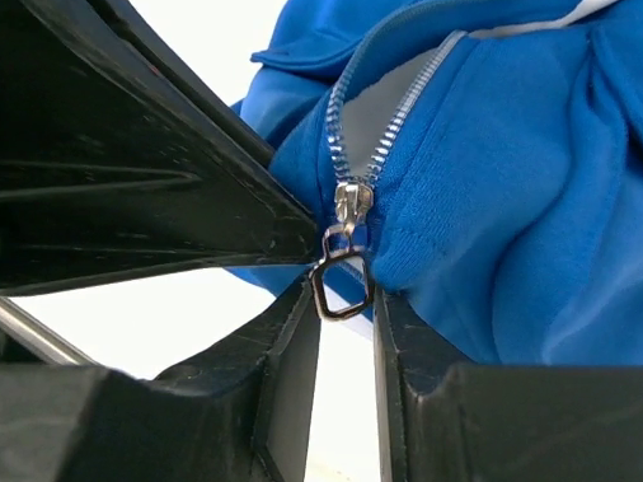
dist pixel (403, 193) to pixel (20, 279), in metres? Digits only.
0.091
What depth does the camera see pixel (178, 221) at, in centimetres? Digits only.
12.4
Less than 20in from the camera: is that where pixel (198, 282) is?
yes
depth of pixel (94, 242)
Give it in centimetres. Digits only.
12.2
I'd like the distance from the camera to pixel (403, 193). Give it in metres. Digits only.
0.125
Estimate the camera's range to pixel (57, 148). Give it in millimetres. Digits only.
107
